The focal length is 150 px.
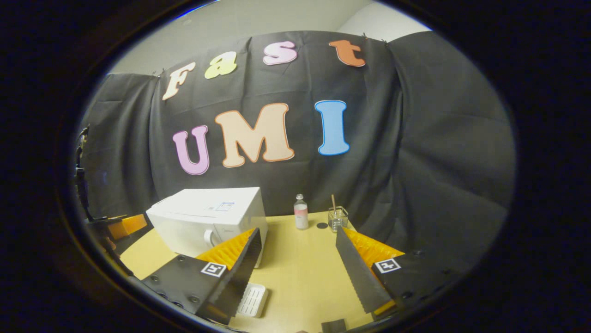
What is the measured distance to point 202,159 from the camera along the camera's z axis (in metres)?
0.682

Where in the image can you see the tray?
(251, 299)

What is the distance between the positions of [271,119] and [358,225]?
871mm

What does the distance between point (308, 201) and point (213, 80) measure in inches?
37.16

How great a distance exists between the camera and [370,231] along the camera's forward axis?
2.612 ft

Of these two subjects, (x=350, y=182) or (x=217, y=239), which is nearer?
(x=217, y=239)

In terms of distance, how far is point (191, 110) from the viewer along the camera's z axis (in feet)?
1.968

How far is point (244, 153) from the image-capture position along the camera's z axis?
2.235 feet

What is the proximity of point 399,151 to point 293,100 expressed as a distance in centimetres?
64.6

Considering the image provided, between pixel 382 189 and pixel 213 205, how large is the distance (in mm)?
875

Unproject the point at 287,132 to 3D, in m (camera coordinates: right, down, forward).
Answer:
(-0.038, -0.198, 0.663)

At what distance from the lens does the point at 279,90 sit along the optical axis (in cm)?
60.6

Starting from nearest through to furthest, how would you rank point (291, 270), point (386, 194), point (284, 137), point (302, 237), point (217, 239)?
1. point (217, 239)
2. point (291, 270)
3. point (302, 237)
4. point (284, 137)
5. point (386, 194)

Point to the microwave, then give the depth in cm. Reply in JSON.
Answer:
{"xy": [208, 219], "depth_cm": 34.4}

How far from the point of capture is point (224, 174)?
0.704 metres

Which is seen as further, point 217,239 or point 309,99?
point 309,99

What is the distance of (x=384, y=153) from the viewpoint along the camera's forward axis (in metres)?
0.689

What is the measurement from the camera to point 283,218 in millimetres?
764

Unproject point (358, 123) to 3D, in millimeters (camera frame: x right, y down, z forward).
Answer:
(319, -266, 653)
